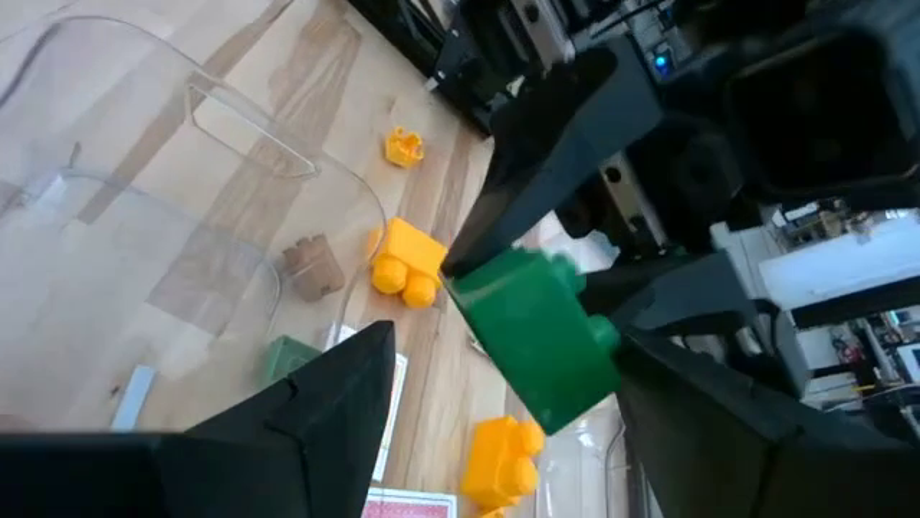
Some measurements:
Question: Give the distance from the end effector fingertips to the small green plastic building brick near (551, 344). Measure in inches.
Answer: 0.7

